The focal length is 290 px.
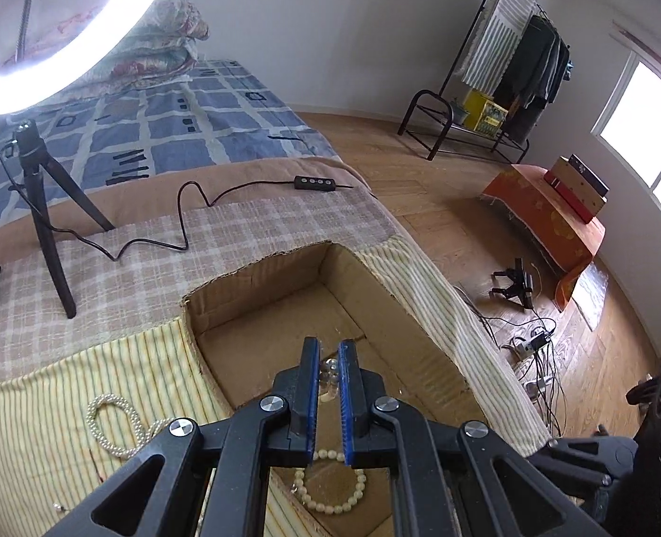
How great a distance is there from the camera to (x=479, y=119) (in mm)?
1613

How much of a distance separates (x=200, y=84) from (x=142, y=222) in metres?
0.728

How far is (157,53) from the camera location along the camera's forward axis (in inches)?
23.34

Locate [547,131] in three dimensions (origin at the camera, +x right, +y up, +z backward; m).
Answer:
(2.065, 1.312, -1.954)

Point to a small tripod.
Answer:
(43, 202)

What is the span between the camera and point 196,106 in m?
0.618

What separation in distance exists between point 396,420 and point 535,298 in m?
1.327

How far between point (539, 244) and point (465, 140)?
1.369 meters

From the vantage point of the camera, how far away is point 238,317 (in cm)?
26.9

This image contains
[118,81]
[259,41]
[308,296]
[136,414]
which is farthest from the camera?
[259,41]

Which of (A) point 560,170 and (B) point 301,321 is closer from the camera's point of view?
(B) point 301,321

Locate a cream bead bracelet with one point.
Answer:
(331,488)

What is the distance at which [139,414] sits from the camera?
0.184 m

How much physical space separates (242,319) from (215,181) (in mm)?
242

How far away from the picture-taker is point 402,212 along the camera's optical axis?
3.667ft

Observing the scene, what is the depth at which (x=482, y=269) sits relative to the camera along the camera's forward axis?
1040 millimetres

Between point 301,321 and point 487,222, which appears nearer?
point 301,321

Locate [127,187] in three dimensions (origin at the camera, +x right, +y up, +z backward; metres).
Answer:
(-0.301, 0.123, -0.345)

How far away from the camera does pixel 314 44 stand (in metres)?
1.226
